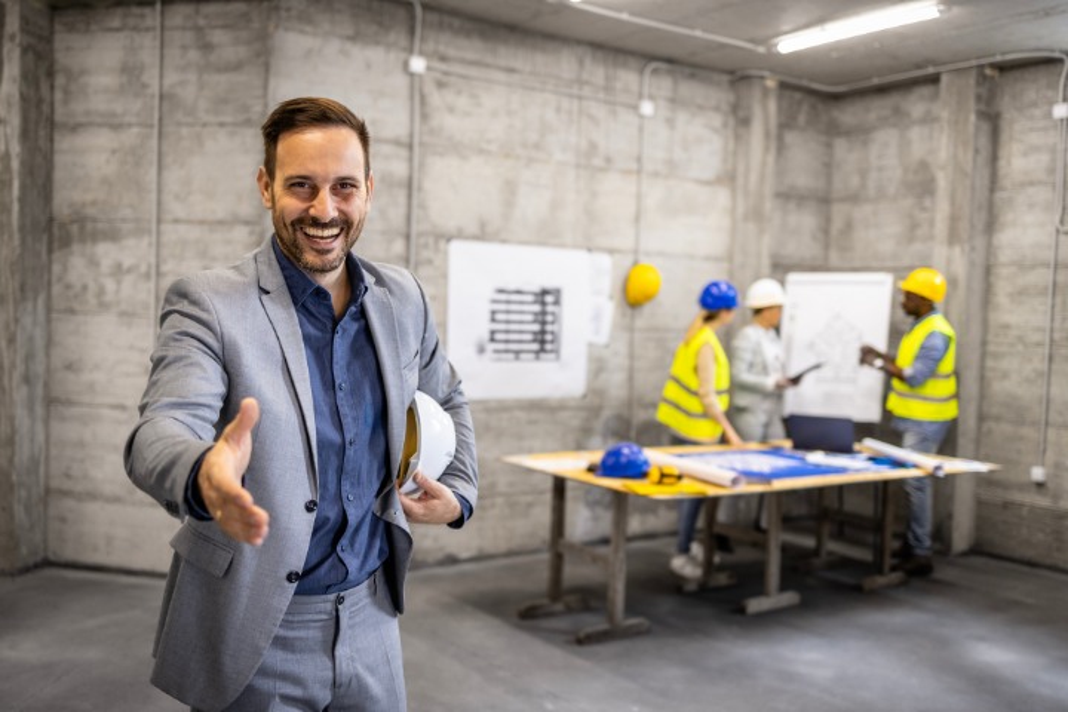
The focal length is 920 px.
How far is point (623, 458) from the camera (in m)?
4.598
